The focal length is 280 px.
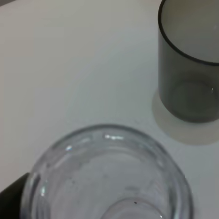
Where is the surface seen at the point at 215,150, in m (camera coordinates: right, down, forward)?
(0.072, 0.028, 0.192)

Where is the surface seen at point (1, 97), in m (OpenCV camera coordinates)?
(-0.081, -0.009, 0.220)

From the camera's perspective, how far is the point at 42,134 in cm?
20.5

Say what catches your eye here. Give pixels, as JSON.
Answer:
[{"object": "small clear rounded bottle", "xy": [108, 178]}]

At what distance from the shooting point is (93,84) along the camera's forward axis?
221 mm

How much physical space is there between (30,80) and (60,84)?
2.3 centimetres

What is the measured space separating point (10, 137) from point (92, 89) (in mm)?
68

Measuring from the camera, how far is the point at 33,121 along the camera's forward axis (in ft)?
0.69

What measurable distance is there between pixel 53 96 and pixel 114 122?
2.03 inches

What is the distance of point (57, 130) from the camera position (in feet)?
0.67

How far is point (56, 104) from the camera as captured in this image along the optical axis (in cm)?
21.5

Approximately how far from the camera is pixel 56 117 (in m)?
0.21

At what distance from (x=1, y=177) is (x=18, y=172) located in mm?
11

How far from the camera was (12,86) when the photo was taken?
0.734ft

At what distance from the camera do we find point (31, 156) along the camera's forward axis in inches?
7.80
